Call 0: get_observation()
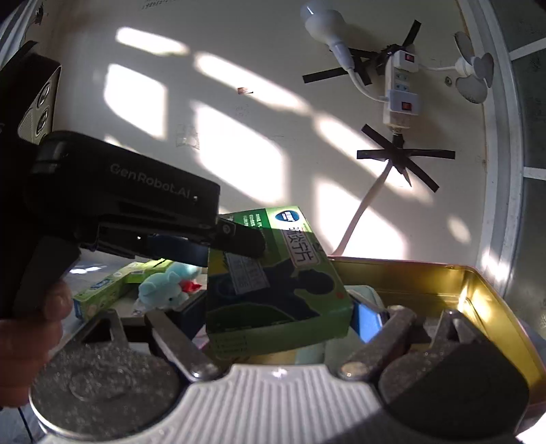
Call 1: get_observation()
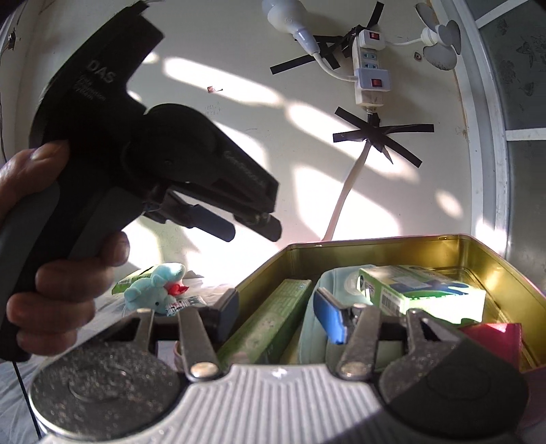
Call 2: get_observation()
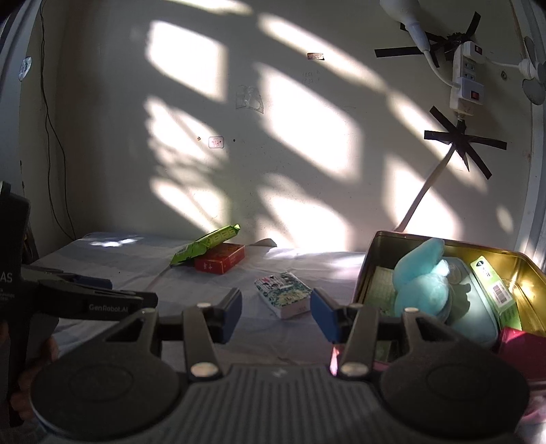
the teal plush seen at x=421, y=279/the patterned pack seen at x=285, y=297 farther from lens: The patterned pack
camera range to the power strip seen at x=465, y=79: 0.29 meters
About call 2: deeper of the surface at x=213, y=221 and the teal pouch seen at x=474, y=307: The surface at x=213, y=221
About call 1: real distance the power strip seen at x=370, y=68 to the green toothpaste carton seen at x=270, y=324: 0.43 meters
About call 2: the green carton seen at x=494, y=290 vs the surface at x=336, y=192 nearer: The green carton seen at x=494, y=290
